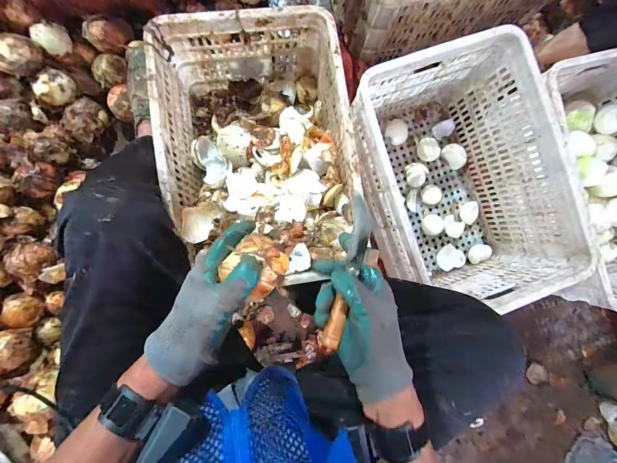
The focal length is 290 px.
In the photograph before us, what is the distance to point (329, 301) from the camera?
0.380 metres

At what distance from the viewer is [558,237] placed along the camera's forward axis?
0.665 meters

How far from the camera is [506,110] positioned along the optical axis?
26.23 inches

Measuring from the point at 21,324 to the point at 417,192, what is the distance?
39.92 inches

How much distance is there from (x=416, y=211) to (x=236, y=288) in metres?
0.654

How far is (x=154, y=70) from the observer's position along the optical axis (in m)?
0.539

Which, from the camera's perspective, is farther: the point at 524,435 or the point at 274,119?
the point at 524,435

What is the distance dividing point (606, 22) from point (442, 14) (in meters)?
0.337

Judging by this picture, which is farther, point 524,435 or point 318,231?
point 524,435

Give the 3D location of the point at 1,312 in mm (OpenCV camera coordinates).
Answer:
(-672, 178, 648)

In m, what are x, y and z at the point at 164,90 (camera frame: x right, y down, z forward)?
(-0.281, -0.274, 0.571)

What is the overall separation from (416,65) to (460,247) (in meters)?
0.523

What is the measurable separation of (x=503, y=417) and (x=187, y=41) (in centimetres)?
128.8

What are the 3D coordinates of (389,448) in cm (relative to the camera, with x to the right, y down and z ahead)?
(9.0, 24.0, 32.6)

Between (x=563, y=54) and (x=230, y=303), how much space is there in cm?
93.4

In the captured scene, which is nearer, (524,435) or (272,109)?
(272,109)

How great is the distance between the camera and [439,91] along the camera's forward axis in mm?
783

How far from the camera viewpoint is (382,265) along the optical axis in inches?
32.64

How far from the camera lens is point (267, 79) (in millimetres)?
747

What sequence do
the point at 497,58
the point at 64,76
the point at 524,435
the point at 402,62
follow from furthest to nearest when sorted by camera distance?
the point at 524,435, the point at 64,76, the point at 497,58, the point at 402,62

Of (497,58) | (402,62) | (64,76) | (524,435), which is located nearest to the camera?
(402,62)

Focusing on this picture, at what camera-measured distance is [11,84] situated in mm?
696

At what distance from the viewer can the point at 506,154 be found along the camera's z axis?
2.318 feet
